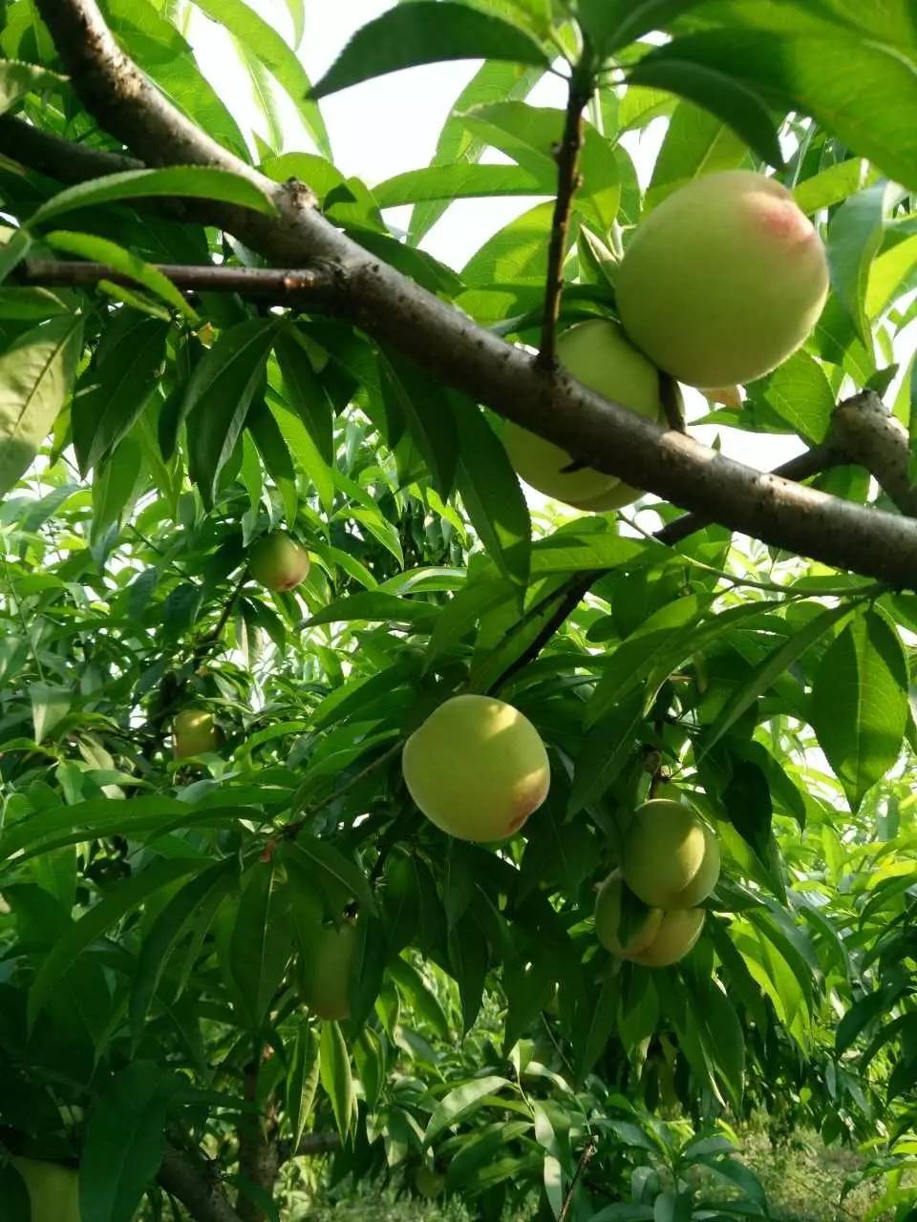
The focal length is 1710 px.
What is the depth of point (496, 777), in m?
0.574
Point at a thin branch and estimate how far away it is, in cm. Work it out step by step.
Pixel: (667, 537)
Opposite edges: (490, 687), (828, 443)
Size in pixels = √((828 - 490)² + (687 - 443)²) = 417 px
Real size ≈ 14.4 cm
Distance from the camera = focal length × real size / size in pixels = 1710 × 14.4 / 417 = 59.1 cm
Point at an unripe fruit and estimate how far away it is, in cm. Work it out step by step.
Pixel: (723, 280)
Opposite edges: (659, 366), (789, 192)
Size in pixels = √((789 - 659)² + (366 - 192)²) = 217 px
Real size ≈ 5.8 cm
Distance from the camera = focal length × real size / size in pixels = 1710 × 5.8 / 217 = 45.7 cm
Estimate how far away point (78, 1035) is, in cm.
65.7
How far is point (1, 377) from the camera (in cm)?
48.0
